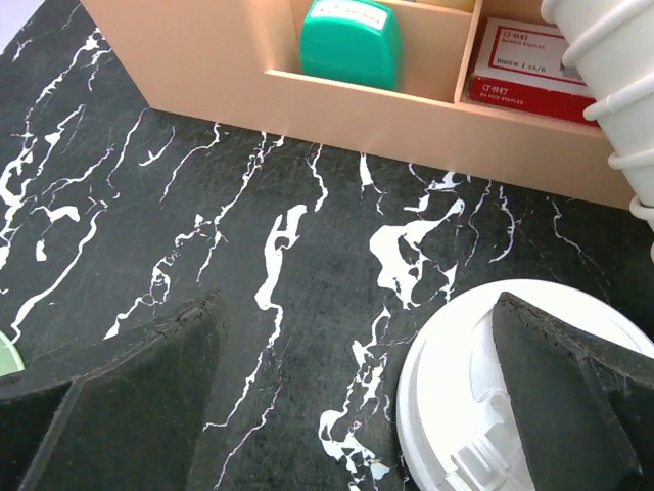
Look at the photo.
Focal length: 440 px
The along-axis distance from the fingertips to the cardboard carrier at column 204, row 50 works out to 4 inches.
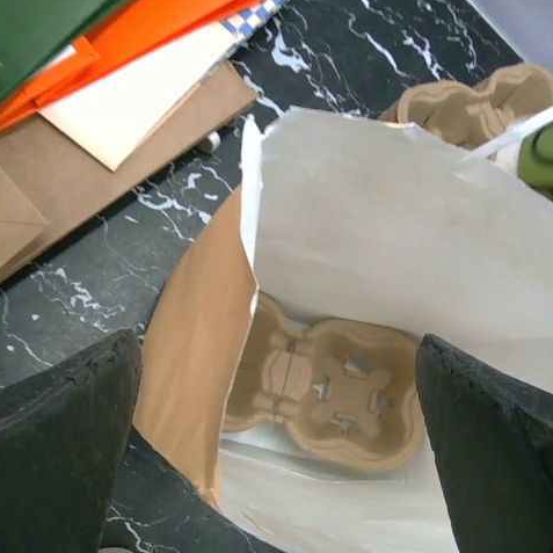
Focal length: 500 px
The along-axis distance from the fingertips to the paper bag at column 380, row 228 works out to 4 inches.
